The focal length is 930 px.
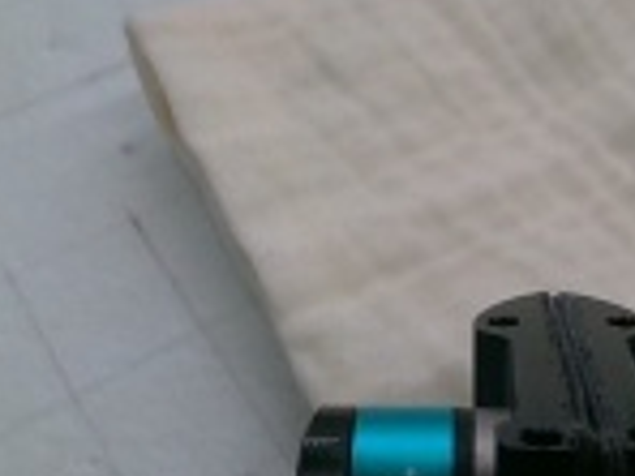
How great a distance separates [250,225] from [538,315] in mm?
56

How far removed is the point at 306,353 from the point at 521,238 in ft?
0.139

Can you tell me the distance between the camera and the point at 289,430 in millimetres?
125

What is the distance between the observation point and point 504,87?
0.542 feet

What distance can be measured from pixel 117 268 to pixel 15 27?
0.059 meters

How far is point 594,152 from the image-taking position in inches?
6.10

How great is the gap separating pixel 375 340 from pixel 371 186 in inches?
1.55

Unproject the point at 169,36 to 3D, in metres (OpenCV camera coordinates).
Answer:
(-0.024, -0.034, 0.169)

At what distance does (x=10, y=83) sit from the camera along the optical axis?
0.565 feet

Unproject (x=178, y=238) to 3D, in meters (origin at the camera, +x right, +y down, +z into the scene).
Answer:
(-0.021, 0.000, 0.150)

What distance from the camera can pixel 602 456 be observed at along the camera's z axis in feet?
0.249

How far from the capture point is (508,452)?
0.076 metres

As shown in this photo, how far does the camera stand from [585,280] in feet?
0.456

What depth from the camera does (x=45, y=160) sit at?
161 millimetres

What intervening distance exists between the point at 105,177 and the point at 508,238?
6.5 cm

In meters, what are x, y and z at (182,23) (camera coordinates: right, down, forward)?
(-0.022, -0.037, 0.171)

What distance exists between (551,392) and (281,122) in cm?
8.6

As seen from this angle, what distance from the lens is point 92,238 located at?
0.151m
